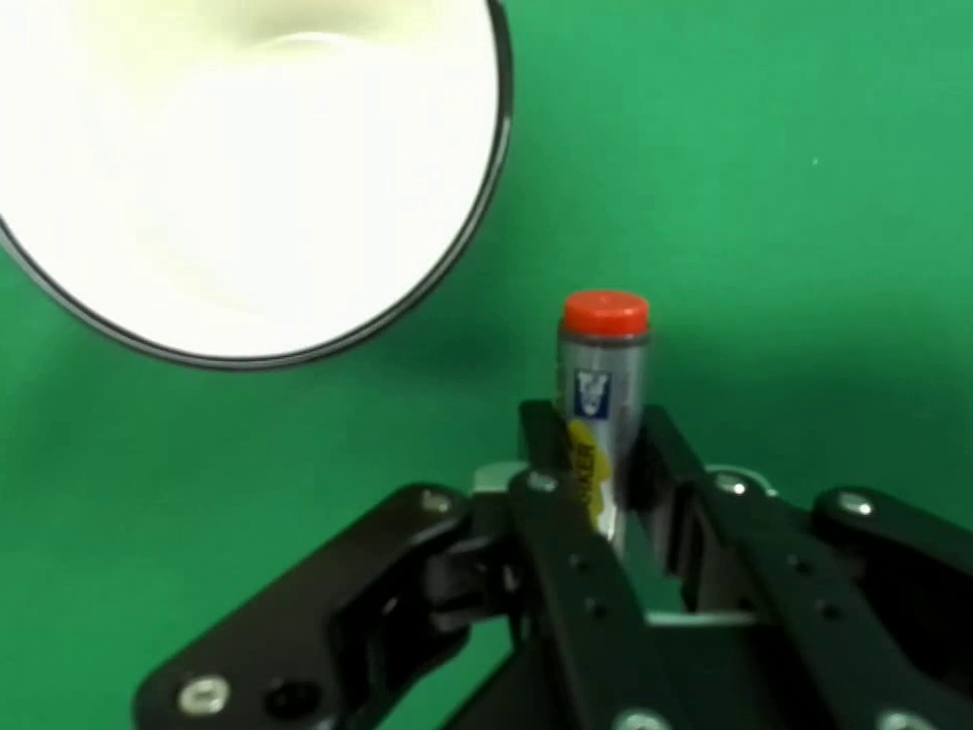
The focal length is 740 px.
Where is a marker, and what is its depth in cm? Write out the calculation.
Location: (606, 315)
Edges: (562, 416), (640, 423)
Size in pixels = sqrt((640 - 562)^2 + (423 - 416)^2) = 78 px
True size ≈ 1.6 cm
Distance from the camera = focal length * true size / size in pixels = 740 * 1.6 / 78 = 15.2 cm
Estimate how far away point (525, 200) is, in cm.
20.9
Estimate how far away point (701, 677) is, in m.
0.087
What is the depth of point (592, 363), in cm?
15.1
